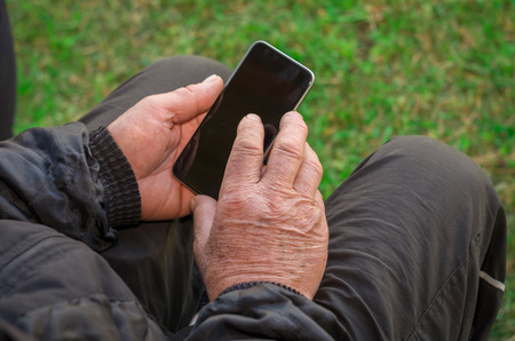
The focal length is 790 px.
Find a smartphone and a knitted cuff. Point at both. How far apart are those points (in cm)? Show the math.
Smartphone: at (236, 101), depth ≈ 67.3 cm
Knitted cuff: at (116, 180), depth ≈ 61.4 cm
Offset in the image plane ≈ 11.4 cm
Depth offset = 67.3 - 61.4 = 5.9 cm
Total distance = √(offset in the image plane² + depth offset²) = √(11.4² + 5.9²) = 12.8 cm
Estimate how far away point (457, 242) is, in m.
0.608
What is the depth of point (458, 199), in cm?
62.2
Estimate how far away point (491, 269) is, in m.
0.665
